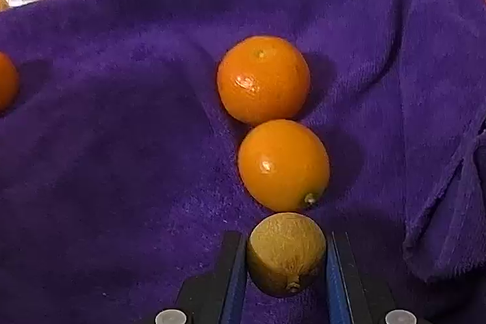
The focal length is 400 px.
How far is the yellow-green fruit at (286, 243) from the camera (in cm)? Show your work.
True span ≈ 2.4 cm
Endpoints: (286, 212), (286, 295)
Span in pixels = 295 - 212 = 83 px
Distance from the camera = focal length × true span / span in pixels = 400 × 2.4 / 83 = 11.6 cm
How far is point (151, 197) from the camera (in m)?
0.165
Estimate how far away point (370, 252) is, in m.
0.140
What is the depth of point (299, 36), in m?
0.208
